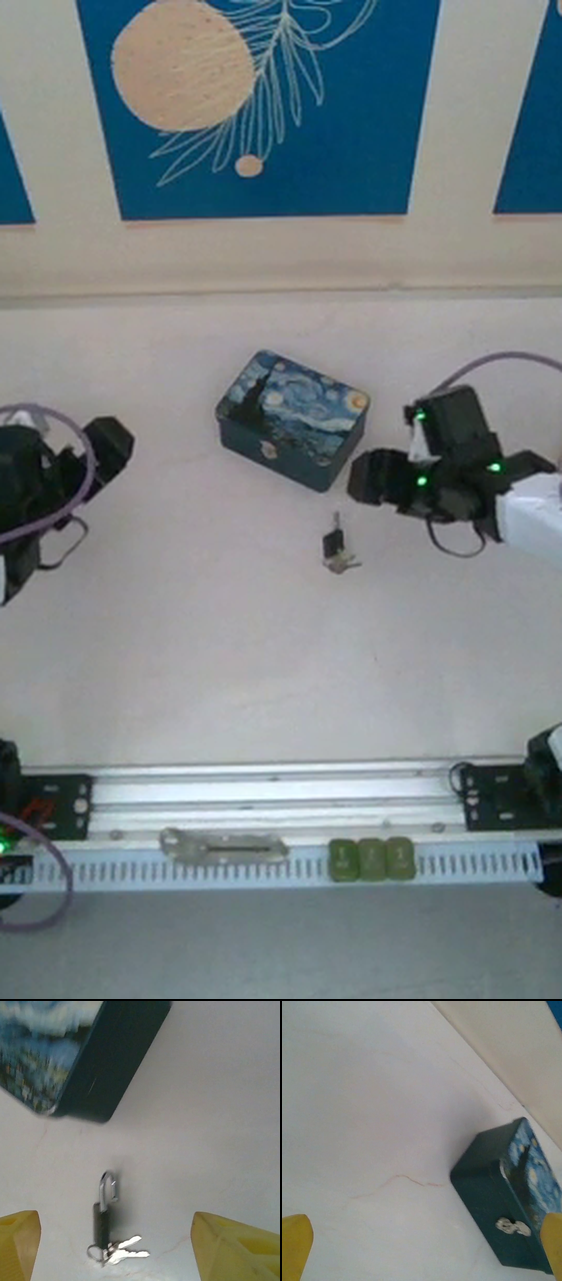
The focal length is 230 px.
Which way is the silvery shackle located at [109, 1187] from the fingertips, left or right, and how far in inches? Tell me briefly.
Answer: Best guess: 0.2 inches to the left.
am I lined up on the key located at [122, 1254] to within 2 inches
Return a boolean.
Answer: false
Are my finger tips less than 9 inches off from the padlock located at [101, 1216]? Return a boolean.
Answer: true
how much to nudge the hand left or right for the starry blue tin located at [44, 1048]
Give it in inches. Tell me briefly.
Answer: Close to 1.8 inches to the left.
